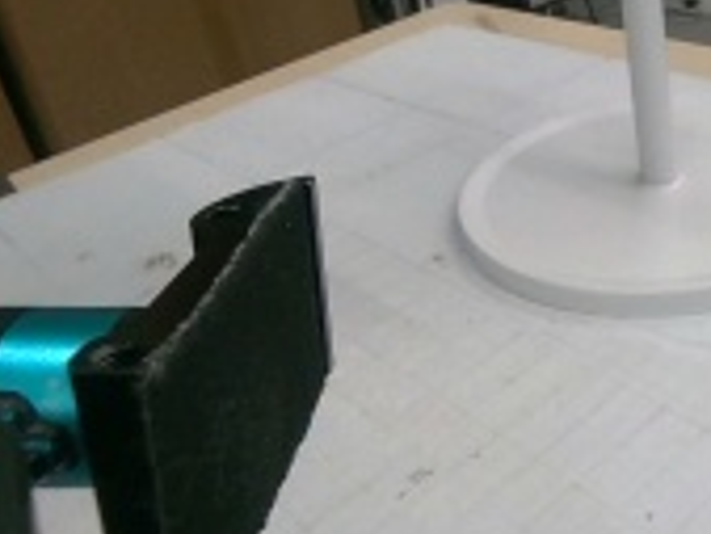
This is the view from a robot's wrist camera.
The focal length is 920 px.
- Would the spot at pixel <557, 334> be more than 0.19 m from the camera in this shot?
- yep
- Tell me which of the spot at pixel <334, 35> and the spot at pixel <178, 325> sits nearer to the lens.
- the spot at pixel <178, 325>
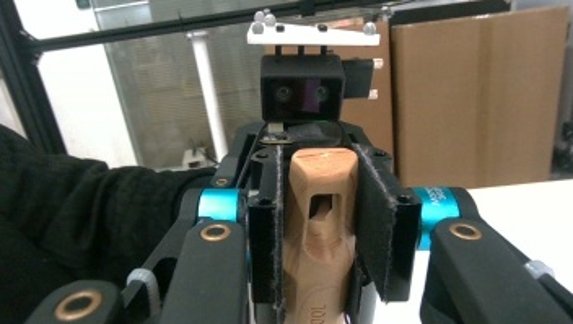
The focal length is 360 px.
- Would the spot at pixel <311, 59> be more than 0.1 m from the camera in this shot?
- yep
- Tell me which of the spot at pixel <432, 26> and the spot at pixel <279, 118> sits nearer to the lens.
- the spot at pixel <279, 118>
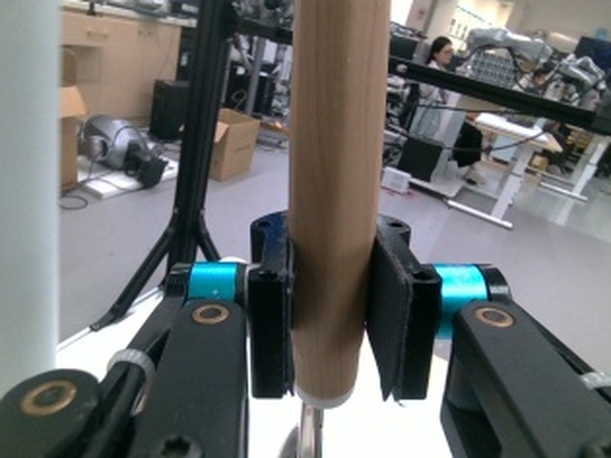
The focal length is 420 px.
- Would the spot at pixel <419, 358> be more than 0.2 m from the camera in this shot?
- nope
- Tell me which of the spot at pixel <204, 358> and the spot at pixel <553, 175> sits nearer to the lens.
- the spot at pixel <204, 358>
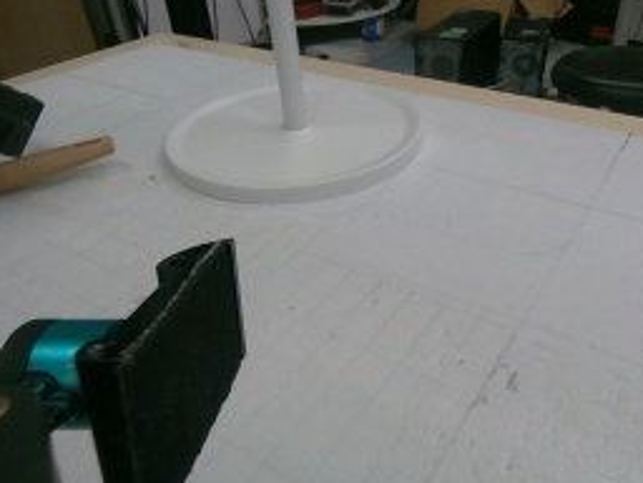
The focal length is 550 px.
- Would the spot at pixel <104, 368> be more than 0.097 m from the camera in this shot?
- nope
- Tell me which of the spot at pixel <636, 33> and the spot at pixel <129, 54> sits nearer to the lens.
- the spot at pixel <129, 54>
